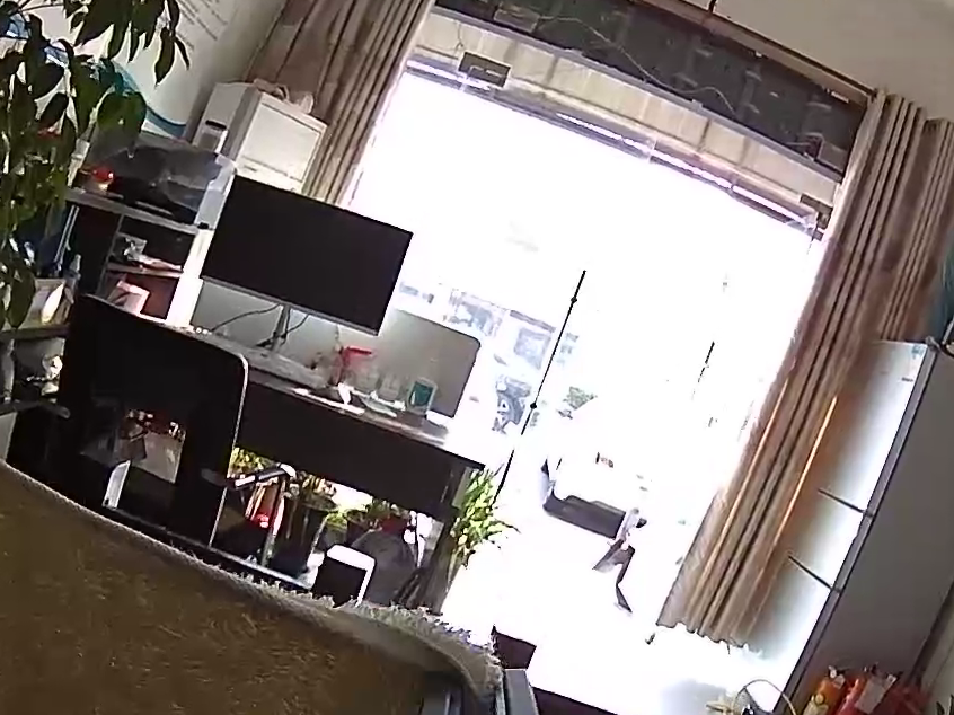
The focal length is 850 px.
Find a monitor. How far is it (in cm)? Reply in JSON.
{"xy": [288, 249], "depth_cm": 247.3}
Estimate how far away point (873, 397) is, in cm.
322.1
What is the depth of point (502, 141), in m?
3.365
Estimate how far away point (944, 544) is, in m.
2.994
